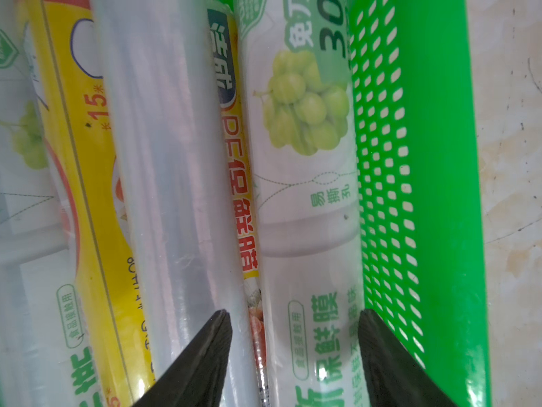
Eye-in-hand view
1. please estimate depth for the surface at (305, 118)
76 mm
2. please estimate depth for the surface at (338, 343)
82 mm
3. please estimate depth for the surface at (296, 214)
81 mm
4. please estimate depth for the surface at (327, 81)
76 mm
5. please estimate depth for the surface at (39, 305)
118 mm
6. please estimate depth for the surface at (297, 389)
88 mm
7. What's the depth of the surface at (76, 219) in this frame?
106 mm
8. Kindly provide the distance between the surface at (296, 214) and the surface at (76, 219).
96 mm
